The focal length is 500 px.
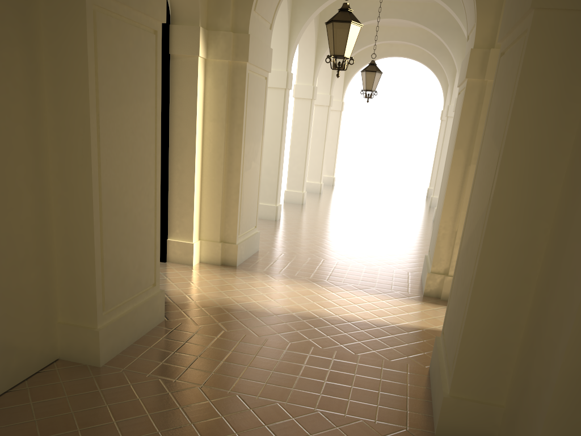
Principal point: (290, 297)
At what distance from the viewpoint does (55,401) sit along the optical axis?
463cm

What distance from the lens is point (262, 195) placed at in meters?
14.3

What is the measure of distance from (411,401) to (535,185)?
2.48m

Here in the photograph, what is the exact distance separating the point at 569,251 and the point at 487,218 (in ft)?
2.52

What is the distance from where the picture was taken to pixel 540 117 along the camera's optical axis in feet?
12.3

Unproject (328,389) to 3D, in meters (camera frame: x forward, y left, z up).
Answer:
(5.33, -0.41, -0.99)

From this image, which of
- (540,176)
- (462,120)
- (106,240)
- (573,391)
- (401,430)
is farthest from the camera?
(462,120)

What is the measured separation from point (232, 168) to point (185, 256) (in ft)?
6.00

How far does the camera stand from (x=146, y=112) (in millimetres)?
5508

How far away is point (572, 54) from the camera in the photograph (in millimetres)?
3589

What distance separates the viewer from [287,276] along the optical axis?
9211 mm

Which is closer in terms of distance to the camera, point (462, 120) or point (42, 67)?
point (42, 67)

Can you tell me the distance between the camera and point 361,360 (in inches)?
240

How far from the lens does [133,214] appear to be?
18.3ft

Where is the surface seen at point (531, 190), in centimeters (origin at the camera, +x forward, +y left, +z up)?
(392, -190, 84)

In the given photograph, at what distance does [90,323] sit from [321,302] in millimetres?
3809

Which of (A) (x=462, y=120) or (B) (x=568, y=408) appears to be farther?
(A) (x=462, y=120)

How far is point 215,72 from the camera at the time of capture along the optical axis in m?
8.47

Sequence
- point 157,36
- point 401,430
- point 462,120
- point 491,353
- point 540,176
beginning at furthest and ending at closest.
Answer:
point 462,120
point 157,36
point 401,430
point 491,353
point 540,176

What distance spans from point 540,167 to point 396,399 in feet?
8.68

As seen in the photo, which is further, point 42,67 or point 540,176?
point 42,67

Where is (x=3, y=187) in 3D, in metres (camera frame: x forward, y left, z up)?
(4.28, 2.47, 0.95)

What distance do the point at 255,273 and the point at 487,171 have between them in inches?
211
